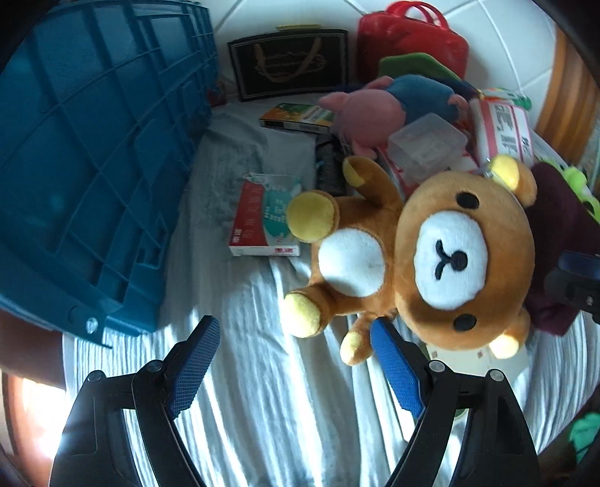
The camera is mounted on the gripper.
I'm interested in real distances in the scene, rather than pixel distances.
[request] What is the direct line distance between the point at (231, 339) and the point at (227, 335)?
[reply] Approx. 0.6 cm.
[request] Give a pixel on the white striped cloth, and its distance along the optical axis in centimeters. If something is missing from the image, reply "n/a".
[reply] (263, 393), 16.8 cm
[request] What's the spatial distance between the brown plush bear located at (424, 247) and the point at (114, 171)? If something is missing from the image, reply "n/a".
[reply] Approx. 18.0 cm.
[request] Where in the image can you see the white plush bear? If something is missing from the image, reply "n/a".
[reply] n/a
